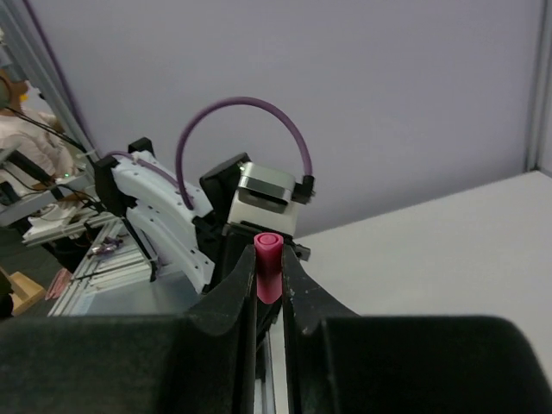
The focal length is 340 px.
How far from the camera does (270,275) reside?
0.141m

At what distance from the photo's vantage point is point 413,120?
0.780 m

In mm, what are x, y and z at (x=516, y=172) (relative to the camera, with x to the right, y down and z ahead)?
(629, -91, 868)

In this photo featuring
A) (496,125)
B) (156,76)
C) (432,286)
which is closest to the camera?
(432,286)

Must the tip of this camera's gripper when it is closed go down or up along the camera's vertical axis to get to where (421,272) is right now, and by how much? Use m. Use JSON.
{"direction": "down", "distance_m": 0.106}

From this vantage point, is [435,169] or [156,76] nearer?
[156,76]

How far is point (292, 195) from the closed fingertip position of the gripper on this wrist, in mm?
128

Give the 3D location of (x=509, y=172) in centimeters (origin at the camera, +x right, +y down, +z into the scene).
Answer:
(60.9, -9.3, 86.5)

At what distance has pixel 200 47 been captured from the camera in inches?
26.53

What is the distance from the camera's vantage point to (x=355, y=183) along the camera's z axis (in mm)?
850

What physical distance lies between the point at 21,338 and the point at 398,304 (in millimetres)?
648

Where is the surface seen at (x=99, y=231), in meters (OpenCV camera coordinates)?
(-0.672, 0.091, 1.288)

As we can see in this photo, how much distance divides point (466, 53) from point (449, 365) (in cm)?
86.0

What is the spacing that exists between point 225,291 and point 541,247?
0.735 metres

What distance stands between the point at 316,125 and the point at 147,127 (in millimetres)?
381

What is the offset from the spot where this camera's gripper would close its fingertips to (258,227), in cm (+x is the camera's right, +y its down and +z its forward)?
(-1.2, -0.4, 14.7)

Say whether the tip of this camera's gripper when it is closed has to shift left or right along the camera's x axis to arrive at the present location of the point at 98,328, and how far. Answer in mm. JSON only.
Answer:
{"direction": "left", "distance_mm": 16}

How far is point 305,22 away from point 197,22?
0.695 ft

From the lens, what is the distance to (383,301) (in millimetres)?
624

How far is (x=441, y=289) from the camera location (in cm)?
60.8

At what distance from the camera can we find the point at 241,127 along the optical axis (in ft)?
2.479

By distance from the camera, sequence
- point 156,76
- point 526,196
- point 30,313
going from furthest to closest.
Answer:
point 30,313 > point 526,196 > point 156,76

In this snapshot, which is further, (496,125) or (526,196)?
(496,125)

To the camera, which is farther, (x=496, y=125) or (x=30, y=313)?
(x=30, y=313)

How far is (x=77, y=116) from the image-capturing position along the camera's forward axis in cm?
72.3

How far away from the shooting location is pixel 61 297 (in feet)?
3.060

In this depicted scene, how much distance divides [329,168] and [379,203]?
0.175 meters
